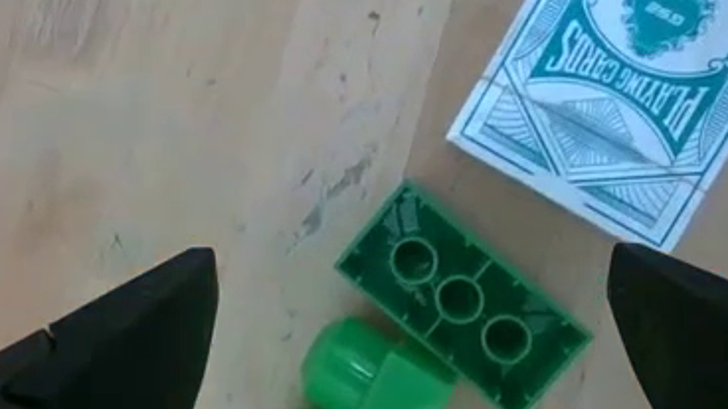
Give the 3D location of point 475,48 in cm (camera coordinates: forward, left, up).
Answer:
(19.1, -3.4, 4.7)

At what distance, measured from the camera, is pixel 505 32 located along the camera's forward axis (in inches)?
7.47

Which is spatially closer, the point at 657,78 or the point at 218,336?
the point at 657,78

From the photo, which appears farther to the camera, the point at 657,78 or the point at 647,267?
the point at 657,78

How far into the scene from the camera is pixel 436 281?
0.584 feet

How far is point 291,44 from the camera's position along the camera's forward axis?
0.653ft

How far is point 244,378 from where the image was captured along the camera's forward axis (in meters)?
0.208

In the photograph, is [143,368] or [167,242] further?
[167,242]

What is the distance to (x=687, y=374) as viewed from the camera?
88 mm

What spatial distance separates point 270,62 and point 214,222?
0.178 feet

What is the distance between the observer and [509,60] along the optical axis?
172 mm

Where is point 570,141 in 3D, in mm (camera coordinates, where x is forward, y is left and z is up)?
(171, -55, 17)

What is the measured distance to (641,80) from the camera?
6.59 inches

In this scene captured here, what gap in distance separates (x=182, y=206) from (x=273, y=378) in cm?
6.2

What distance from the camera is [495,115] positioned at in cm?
17.3

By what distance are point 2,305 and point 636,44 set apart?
0.216 metres

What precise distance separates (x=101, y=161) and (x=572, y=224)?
0.151 m

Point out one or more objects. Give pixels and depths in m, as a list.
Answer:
- pale wood bench (208, 30): 0.203 m
- glossy green studded plastic block (461, 299): 0.177 m
- teal-and-white patterned playing card (651, 46): 0.166 m
